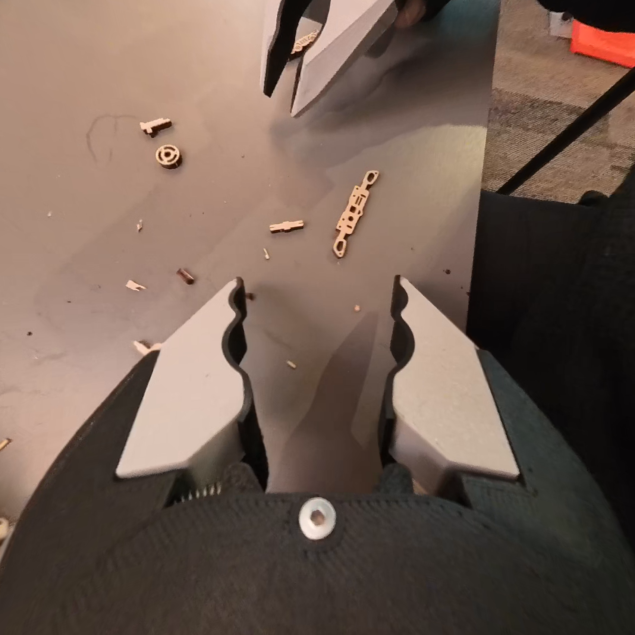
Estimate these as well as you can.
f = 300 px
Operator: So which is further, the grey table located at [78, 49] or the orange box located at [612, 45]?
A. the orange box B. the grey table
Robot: A.
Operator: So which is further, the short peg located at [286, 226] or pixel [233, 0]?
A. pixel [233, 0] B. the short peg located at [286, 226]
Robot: A.
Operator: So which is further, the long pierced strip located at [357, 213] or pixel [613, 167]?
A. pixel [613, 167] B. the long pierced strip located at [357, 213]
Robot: A.
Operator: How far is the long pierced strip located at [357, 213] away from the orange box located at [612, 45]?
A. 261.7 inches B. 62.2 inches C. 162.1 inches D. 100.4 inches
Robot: B.
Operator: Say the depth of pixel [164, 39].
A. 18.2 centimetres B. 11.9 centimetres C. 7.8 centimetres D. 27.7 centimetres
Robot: A.
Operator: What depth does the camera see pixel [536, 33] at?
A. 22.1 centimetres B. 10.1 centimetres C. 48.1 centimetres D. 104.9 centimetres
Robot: D.
